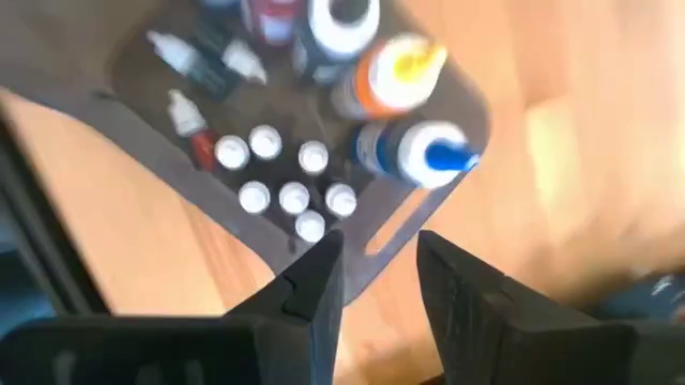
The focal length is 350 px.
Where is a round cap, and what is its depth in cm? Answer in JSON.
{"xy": [293, 196], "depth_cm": 21.7}
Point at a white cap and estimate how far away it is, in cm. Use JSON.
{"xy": [310, 224], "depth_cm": 22.6}
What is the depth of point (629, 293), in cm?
29.5
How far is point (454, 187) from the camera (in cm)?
26.0
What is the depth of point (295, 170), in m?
0.234
